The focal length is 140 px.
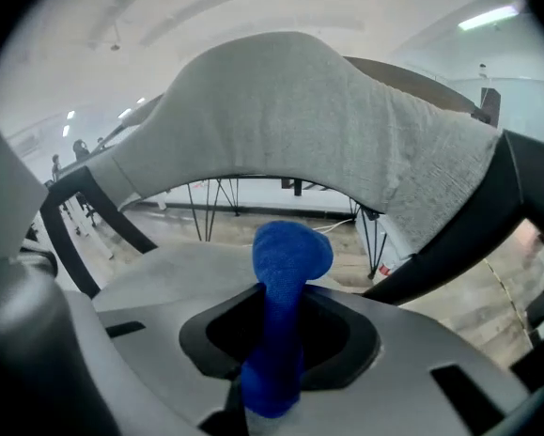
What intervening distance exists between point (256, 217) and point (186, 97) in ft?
2.952

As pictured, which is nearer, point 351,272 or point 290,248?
point 290,248

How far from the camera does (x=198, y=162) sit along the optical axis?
24.9cm

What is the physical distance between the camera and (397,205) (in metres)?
0.103

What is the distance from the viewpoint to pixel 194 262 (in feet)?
0.692

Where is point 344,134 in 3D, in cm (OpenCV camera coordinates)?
(8.3, -9.6, 13.9)

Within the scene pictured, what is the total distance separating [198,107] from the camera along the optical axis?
0.653 feet

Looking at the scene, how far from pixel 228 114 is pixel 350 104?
18.7 centimetres

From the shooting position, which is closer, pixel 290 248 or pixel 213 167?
pixel 290 248

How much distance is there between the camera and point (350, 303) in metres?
0.066

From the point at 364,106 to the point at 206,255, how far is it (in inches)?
11.54

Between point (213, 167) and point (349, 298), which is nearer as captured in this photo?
point (349, 298)

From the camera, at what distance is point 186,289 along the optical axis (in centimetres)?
16.7

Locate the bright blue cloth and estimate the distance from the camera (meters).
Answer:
(287, 257), 0.103 meters

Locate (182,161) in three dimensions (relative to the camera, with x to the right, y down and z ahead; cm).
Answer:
(-17.3, -10.9, 24.2)

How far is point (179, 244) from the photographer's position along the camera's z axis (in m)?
0.254

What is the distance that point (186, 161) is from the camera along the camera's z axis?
24.3 cm

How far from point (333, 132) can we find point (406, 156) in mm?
92
